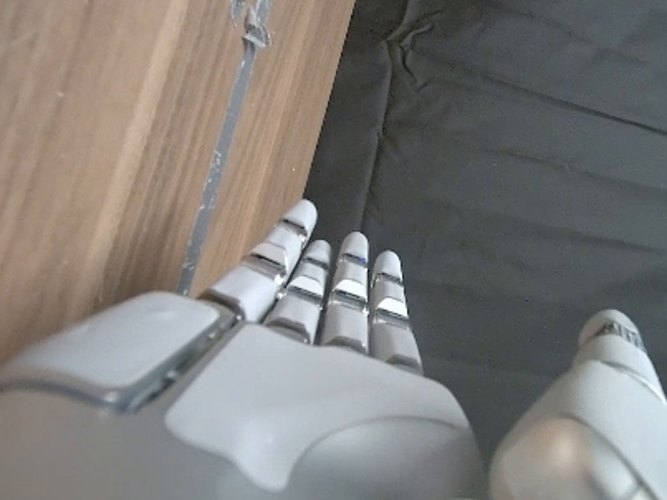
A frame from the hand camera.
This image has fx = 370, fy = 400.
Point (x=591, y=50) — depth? 51.2 cm
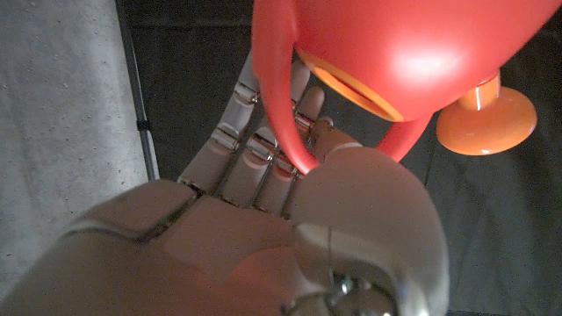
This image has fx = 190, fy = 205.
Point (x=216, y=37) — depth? 44.6 cm
